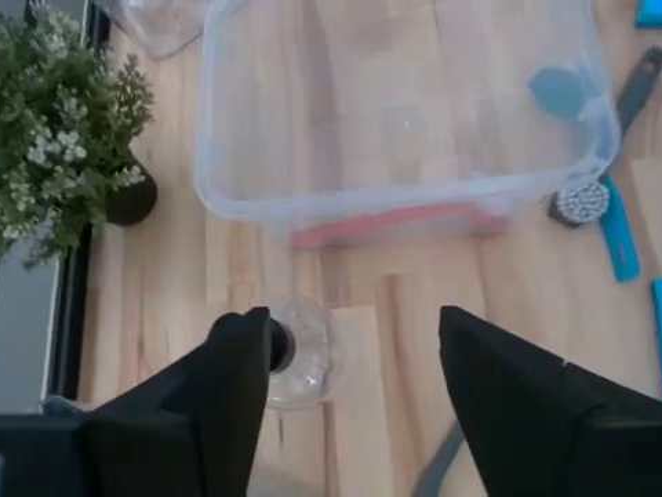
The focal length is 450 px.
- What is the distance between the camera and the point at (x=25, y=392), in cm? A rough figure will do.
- about 135cm
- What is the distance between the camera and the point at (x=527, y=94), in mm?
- about 430mm
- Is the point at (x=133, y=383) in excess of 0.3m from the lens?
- yes
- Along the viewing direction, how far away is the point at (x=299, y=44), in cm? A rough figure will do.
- about 49cm
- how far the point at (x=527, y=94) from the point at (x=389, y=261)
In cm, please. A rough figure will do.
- about 21cm
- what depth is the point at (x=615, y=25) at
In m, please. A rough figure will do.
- about 0.43m
